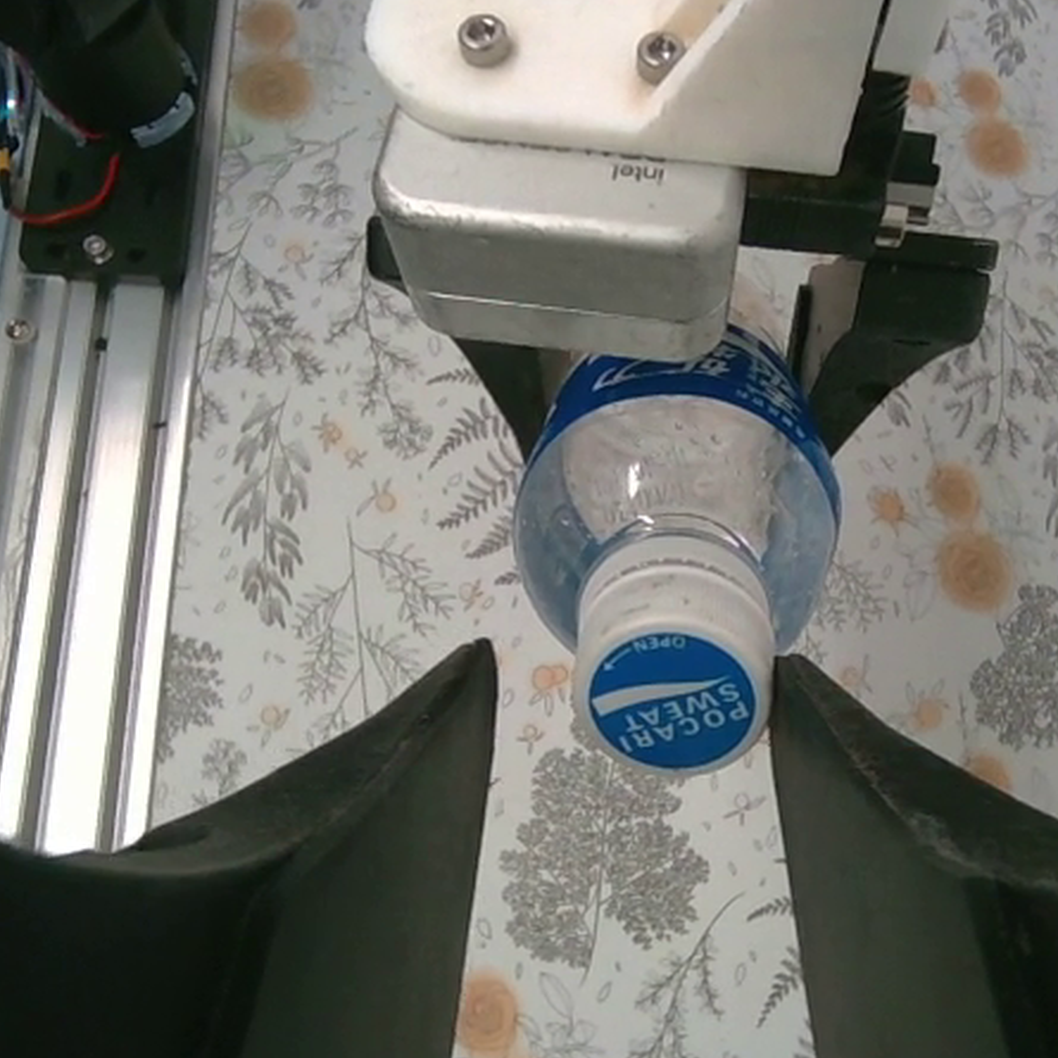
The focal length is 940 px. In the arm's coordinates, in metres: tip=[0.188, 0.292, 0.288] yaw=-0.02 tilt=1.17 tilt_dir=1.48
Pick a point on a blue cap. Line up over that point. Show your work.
Blue cap: at (678, 681)
Spot straight below the gripper: (630, 672)
Error right in the image: about 0.004 m
Error up in the image: about -0.004 m
Image right, in the arm's axes = (cos(yaw), sin(yaw)) = (cos(-0.02), sin(-0.02)) = (1.000, -0.020)
Image up, in the arm's axes = (-sin(yaw), cos(yaw)) = (0.020, 1.000)
Move = error right * image right + error up * image up = 0.004 * (1.000, -0.020) + (-0.004) * (0.020, 1.000) = (0.004, -0.004) m
New position = tip + move = (0.188, 0.292) + (0.004, -0.004) = (0.192, 0.288) m
Length of the move = sqrt(0.004^2 + (-0.004)^2) = 0.006 m
Lined up already (within 0.02 m)? 0.006 < 0.02, so yes
